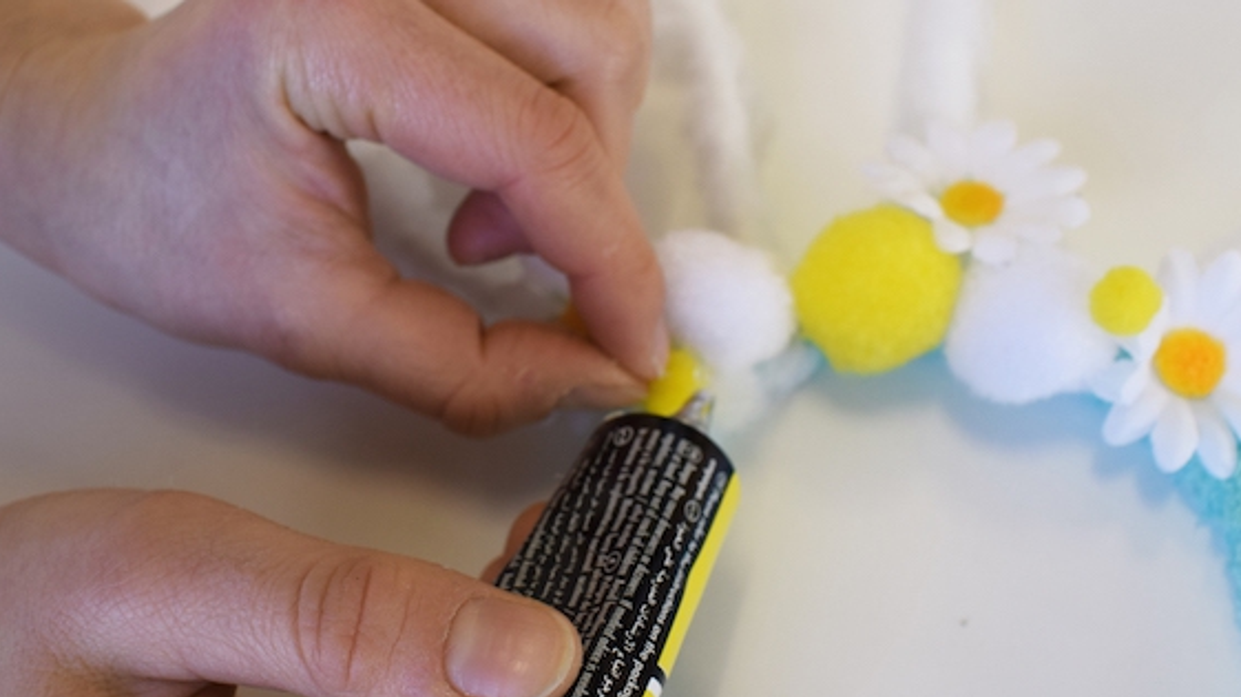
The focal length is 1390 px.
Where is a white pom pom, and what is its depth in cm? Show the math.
Position in the image: (1027, 330)
Edge pixels: (947, 361), (1087, 304)
Span in pixels = √((1087 − 947)² + (361 − 304)²) = 151 px
Real span ≈ 1.9 cm
Depth = focal length × real span ÷ span in pixels = 1390 × 1.9 ÷ 151 = 17.5 cm
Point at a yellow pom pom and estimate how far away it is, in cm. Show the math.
Position in the image: (877, 290)
Edge pixels: (821, 350), (930, 224)
Span in pixels = √((930 − 821)² + (350 − 224)²) = 167 px
Real span ≈ 2.1 cm
Depth = focal length × real span ÷ span in pixels = 1390 × 2.1 ÷ 167 = 17.5 cm
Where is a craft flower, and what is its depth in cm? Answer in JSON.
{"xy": [1202, 361], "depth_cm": 16.8}
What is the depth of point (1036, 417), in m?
0.180
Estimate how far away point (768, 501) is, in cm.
17.7
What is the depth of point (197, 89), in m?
0.165
